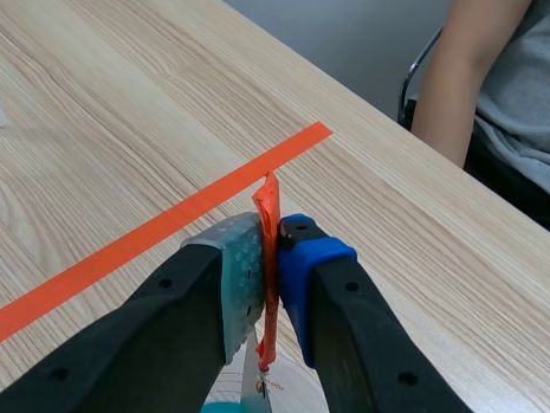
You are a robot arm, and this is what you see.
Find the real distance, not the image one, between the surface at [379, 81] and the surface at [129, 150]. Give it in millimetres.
704 millimetres.
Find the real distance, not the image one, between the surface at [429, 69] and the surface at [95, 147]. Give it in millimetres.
443 millimetres.
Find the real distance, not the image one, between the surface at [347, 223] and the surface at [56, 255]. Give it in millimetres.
208 millimetres.
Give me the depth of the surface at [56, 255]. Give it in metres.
0.321 metres.
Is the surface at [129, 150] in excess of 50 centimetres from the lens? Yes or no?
No.
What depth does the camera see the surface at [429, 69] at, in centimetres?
61.5 centimetres.
